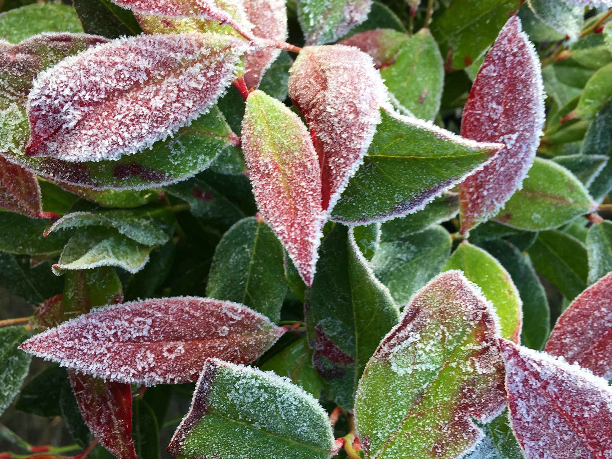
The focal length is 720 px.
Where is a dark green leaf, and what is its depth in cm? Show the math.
Location: (249, 268)
Edges: (240, 220), (259, 312)
Apparent size = sqrt((259 - 240)**2 + (312 - 220)**2) = 94 px
Actual size ~ 3.1 cm
Distance = focal length * actual size / apparent size = 720 * 3.1 / 94 = 23.7 cm
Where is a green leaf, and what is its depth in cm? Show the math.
Location: (344, 314)
Edges: (346, 228), (346, 408)
Apparent size = 408 - 228 = 180 px
Actual size ~ 5.3 cm
Distance = focal length * actual size / apparent size = 720 * 5.3 / 180 = 21.2 cm
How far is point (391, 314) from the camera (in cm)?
20.5
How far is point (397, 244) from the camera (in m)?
0.248
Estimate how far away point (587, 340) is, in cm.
21.9
